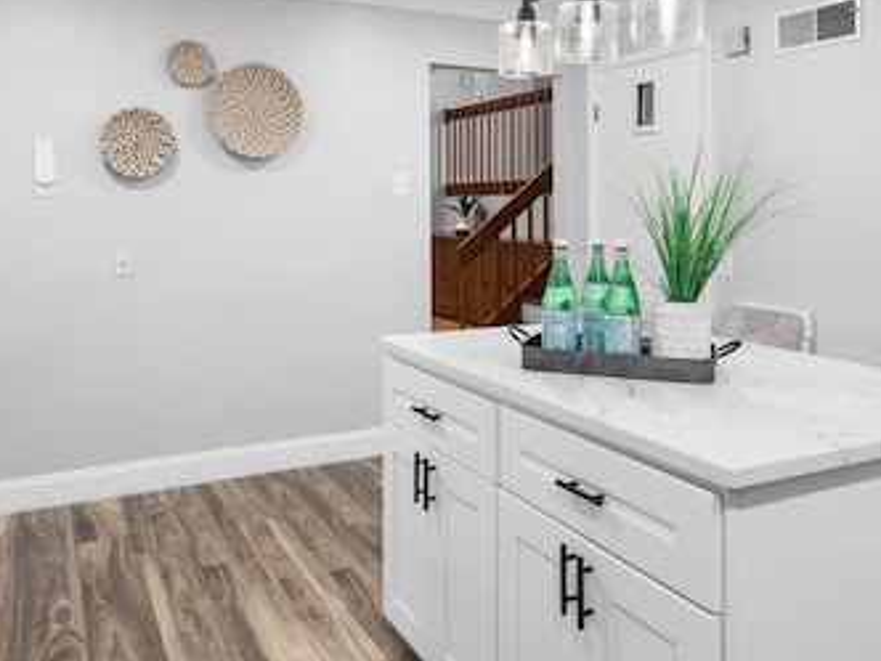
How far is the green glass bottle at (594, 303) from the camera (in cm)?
189.2
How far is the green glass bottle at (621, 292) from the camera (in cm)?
185.0
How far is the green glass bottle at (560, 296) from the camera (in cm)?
188.7
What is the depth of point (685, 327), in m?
1.779
